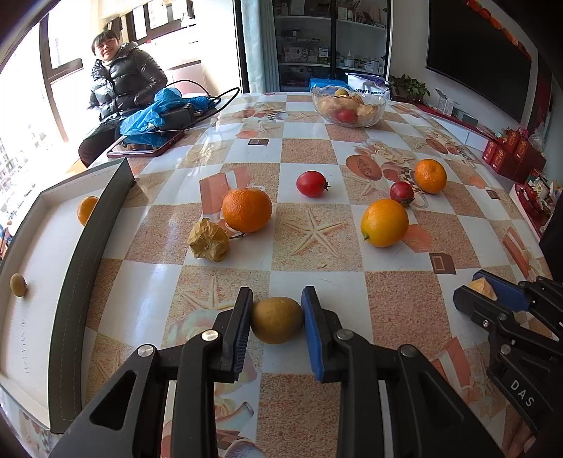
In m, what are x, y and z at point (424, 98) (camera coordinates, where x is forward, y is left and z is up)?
(1.406, -1.458, 1.397)

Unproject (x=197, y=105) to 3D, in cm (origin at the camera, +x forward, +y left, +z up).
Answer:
(34.7, 15.6, 26.7)

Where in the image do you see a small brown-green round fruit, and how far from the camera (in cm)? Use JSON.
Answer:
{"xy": [277, 319], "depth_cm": 10.0}

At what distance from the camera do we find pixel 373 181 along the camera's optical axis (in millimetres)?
203

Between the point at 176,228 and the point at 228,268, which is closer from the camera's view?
the point at 228,268

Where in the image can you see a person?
[119,81]

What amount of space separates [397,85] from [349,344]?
2.253 metres

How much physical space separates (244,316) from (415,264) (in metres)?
0.129

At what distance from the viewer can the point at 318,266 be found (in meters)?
0.143

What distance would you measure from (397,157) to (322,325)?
0.826ft

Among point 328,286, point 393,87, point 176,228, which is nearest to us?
point 328,286

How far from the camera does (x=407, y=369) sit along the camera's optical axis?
5.3 centimetres

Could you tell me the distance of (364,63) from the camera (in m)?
1.241

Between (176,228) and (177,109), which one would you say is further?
(177,109)

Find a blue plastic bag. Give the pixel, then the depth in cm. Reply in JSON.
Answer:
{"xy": [154, 112], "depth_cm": 29.1}

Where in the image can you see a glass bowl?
[373, 118]

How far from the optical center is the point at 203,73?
1109 mm

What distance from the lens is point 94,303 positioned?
0.125 m

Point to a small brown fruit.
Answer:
(18, 285)

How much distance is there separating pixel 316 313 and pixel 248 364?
0.050 m

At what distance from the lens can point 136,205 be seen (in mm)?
195

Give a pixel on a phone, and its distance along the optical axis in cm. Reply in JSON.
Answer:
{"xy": [143, 152], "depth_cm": 26.7}

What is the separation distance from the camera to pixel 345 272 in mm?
139
